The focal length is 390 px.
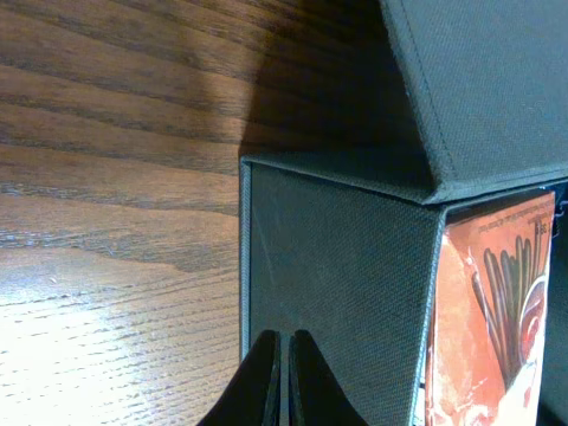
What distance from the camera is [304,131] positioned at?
6.00 inches

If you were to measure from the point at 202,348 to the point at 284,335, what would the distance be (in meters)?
0.04

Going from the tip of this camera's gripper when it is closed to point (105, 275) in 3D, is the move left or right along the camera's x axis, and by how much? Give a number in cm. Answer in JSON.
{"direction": "left", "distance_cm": 5.5}

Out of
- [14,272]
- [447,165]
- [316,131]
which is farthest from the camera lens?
[316,131]

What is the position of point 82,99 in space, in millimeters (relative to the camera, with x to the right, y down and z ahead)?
(-56, -31, 105)

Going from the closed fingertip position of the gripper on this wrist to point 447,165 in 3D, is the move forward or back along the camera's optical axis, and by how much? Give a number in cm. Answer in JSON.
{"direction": "back", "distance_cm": 1.9}

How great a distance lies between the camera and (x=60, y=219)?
0.360 feet

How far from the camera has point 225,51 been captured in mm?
126

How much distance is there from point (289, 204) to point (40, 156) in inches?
2.80

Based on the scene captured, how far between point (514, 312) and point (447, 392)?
38 millimetres

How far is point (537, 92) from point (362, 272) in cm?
7.1

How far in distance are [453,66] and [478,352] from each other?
7.6 cm

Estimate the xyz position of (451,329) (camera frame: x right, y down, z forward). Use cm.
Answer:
(4.1, 2.9, 9.4)

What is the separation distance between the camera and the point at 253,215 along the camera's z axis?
140 millimetres

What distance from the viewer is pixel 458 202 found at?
84mm

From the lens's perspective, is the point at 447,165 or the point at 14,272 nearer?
the point at 447,165

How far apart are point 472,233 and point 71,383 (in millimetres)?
129

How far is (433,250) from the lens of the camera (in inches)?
3.24

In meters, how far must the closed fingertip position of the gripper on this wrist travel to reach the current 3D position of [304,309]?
0.03

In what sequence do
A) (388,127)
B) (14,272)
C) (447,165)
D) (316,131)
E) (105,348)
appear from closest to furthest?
(447,165), (14,272), (105,348), (316,131), (388,127)

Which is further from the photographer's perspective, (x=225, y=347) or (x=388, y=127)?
(x=388, y=127)

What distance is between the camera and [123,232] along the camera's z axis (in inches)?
4.77

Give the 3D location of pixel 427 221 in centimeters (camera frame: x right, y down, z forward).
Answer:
(3.0, 0.2, 8.2)

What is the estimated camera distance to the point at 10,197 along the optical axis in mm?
101

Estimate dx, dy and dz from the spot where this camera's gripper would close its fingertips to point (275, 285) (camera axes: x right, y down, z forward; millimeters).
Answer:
(-2, -8, 41)

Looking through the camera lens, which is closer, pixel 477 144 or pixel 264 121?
pixel 477 144

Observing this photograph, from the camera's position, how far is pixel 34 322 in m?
0.11
